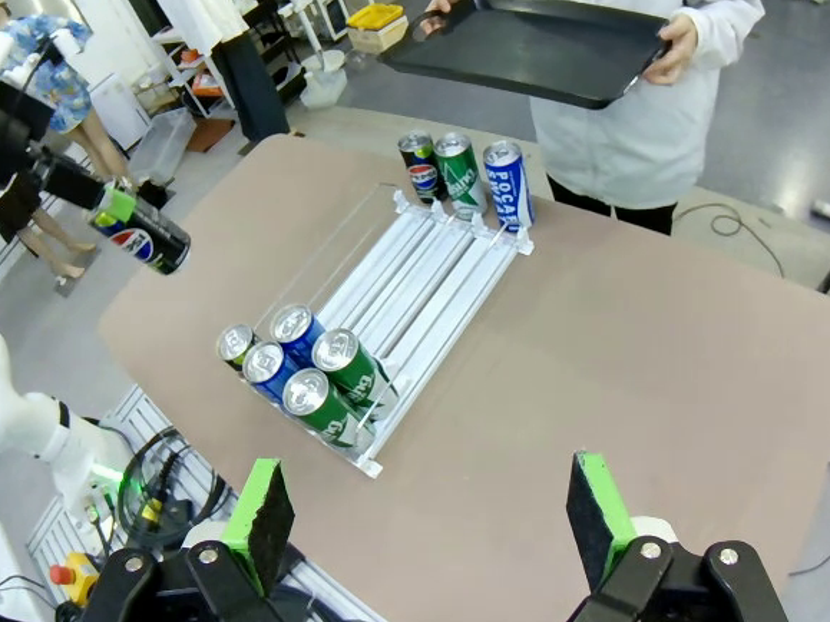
After turning this image 90 degrees to the right, is the tray at [565, 52] in the bottom or top half?
(a) bottom (b) top

a

To centre the tray at [565, 52] in the shot, which way should the camera pan, left or right?
(a) left (b) right

b

